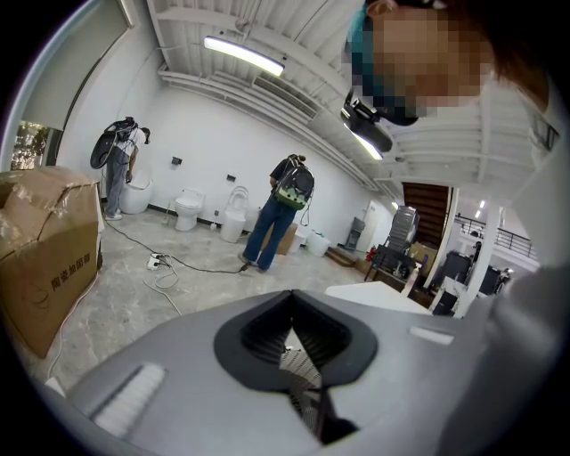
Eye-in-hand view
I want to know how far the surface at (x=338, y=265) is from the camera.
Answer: Measured from the camera, the surface at (x=338, y=265) is 3.0 m away.
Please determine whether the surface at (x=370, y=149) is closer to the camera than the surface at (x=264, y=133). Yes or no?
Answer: yes
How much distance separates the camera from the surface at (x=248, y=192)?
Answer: From the viewpoint of this photo, the surface at (x=248, y=192) is 2.7 m away.
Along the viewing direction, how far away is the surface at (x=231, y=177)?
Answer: Looking through the camera, the surface at (x=231, y=177) is about 2.4 m away.
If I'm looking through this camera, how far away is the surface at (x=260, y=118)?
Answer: The estimated depth of the surface at (x=260, y=118) from the camera is 2.2 m.
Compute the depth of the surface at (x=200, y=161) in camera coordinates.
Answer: From the lens, the surface at (x=200, y=161) is about 2.1 m away.
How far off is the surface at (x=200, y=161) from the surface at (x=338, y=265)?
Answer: From the surface at (x=338, y=265) to the surface at (x=200, y=161) it is 3.7 m.
